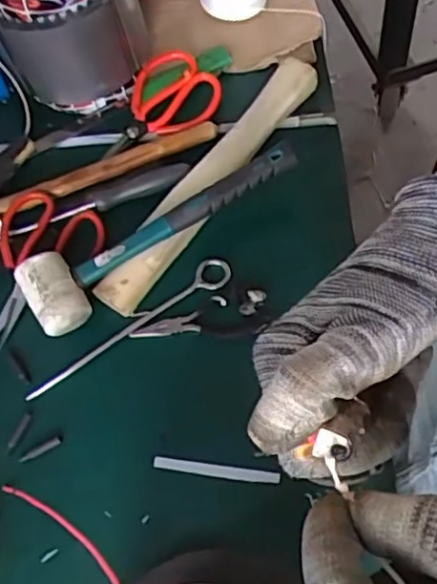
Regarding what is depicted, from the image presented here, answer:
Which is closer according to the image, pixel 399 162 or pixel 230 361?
pixel 230 361

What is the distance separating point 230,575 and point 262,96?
18.59 inches

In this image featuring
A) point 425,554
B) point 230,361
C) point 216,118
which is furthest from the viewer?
point 216,118

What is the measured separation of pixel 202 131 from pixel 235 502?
0.378m

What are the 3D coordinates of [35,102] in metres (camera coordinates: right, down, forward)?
(-0.195, -0.203, 0.700)

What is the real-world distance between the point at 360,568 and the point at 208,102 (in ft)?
1.998

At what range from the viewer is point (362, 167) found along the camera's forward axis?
1.555 meters

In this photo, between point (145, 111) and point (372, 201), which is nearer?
point (145, 111)

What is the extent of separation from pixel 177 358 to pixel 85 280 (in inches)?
4.48

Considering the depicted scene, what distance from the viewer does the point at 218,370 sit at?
590 millimetres

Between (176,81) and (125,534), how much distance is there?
47.0cm

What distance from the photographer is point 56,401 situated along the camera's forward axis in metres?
0.590

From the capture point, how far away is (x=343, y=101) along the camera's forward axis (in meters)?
1.611

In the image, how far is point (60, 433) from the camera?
57.9 cm

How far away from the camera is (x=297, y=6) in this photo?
2.498 ft

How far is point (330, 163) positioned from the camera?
0.691 meters

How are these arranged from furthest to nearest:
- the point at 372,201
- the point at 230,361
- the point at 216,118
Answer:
the point at 372,201 → the point at 216,118 → the point at 230,361

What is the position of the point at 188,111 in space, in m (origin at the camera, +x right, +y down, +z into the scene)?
(-0.033, -0.200, 0.709)

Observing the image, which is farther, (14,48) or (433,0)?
(433,0)

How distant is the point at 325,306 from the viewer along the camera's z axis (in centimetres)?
23.0

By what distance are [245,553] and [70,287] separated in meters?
0.278

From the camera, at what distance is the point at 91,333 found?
0.616 m

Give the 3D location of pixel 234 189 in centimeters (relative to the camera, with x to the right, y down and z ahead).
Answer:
(1.5, -9.7, 60.5)
